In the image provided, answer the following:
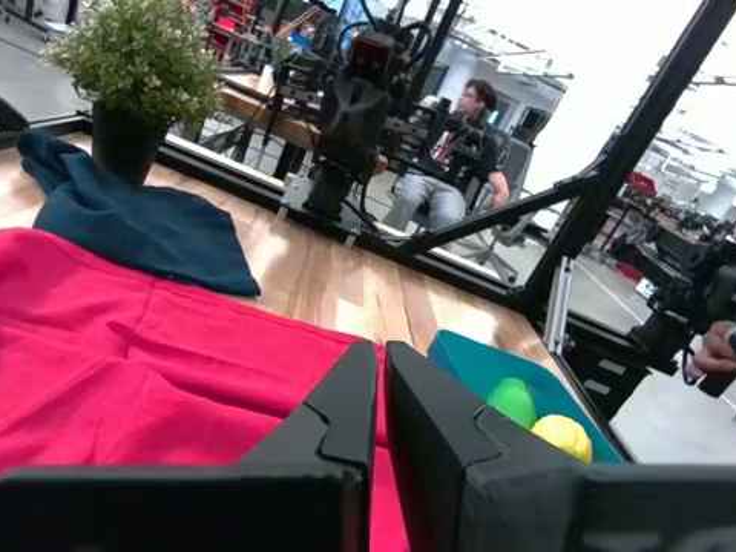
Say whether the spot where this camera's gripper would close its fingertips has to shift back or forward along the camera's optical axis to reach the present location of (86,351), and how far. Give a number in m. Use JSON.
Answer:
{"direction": "forward", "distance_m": 0.191}

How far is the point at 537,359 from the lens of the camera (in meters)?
0.664

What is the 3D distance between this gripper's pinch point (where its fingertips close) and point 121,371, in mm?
247

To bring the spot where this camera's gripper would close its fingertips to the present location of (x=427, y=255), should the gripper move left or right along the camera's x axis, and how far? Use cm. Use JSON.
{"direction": "right", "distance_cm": 8.8}

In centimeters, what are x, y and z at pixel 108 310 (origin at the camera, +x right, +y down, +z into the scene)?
(-19.4, 2.6, 35.8)

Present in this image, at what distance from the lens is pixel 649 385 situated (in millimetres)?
3654

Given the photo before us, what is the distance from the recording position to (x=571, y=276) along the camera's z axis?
0.767m

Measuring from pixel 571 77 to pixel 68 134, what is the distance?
13.996 ft

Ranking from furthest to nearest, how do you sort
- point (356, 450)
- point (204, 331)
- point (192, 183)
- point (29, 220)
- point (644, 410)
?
point (644, 410) → point (192, 183) → point (29, 220) → point (204, 331) → point (356, 450)

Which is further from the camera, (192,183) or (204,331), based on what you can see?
(192,183)

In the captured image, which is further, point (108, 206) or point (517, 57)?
point (517, 57)

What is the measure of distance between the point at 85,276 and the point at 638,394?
12.282ft

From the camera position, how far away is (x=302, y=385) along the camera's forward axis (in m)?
0.386

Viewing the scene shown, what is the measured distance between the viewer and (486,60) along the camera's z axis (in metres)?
4.307

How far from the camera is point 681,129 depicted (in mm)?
4602

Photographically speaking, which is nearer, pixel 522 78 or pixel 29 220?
pixel 29 220

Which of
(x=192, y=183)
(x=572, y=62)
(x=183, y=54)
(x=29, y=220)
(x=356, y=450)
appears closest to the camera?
(x=356, y=450)

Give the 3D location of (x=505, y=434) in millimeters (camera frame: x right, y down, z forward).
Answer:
(18, 21, 67)

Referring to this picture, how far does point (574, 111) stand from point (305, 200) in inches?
157.38

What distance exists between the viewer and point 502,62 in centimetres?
426.9

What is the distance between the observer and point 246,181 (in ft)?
2.536

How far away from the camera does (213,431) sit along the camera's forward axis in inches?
11.53

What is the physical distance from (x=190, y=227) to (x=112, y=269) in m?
0.150

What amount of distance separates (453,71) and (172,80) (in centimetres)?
432.3

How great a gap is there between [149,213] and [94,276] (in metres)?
0.151

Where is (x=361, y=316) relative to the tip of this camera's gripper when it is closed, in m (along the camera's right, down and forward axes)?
(-0.013, 0.025, 0.440)

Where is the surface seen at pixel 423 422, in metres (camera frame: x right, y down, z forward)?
(0.008, 0.022, 0.075)
